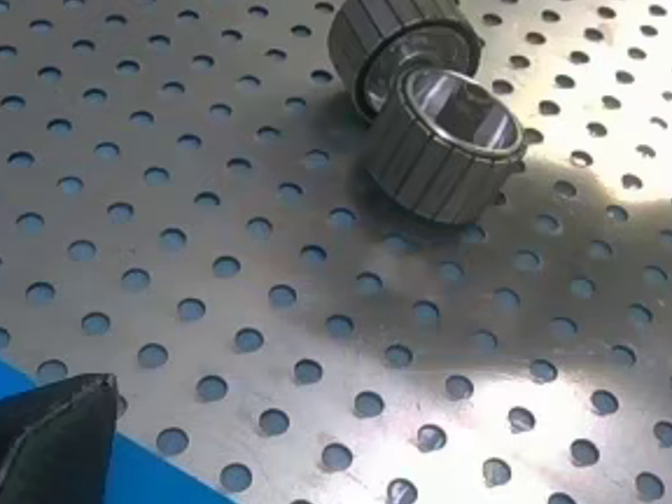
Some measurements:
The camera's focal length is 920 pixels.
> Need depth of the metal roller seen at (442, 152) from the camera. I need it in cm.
21.1
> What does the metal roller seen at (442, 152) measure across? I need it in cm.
3.4
